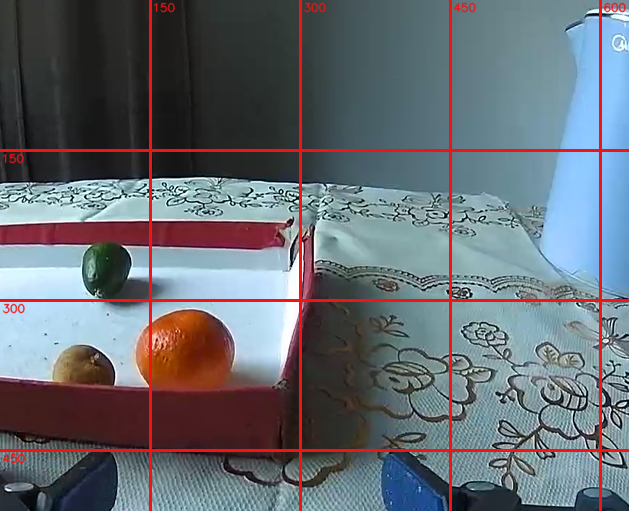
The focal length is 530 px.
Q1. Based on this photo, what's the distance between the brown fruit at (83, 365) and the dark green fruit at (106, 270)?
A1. 0.110 meters.

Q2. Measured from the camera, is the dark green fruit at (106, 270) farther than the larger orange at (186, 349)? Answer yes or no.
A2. Yes.

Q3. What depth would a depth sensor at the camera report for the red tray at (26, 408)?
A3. 0.189 meters.

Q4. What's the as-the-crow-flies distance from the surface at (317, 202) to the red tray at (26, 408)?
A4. 0.397 meters.

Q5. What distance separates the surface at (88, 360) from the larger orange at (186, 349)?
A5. 0.045 meters.

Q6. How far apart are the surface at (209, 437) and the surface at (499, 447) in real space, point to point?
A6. 0.127 meters.

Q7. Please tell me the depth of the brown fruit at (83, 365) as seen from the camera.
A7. 0.214 meters.

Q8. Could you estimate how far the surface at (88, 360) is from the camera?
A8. 0.217 meters.

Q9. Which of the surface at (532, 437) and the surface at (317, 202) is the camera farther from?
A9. The surface at (317, 202).

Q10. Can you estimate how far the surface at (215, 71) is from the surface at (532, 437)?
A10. 1.195 meters.

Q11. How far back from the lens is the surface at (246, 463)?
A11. 0.201 meters.

